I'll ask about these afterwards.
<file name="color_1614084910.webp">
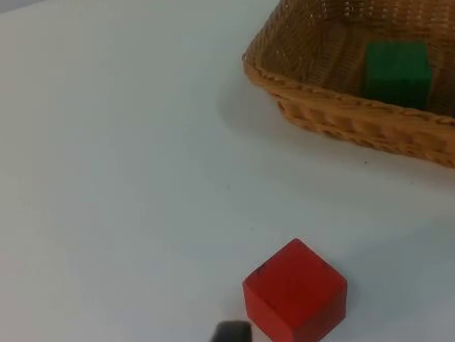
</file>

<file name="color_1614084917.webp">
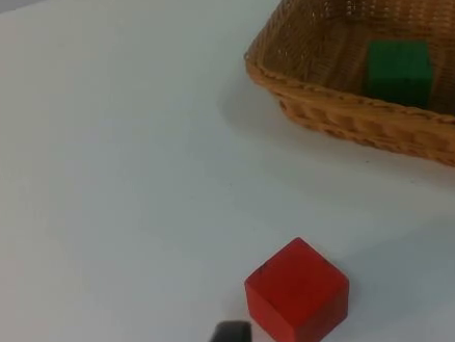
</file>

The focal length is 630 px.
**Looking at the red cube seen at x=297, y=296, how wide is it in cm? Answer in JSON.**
{"answer_cm": 6.5}

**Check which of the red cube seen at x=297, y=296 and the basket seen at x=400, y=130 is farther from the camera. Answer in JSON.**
{"answer": "basket"}

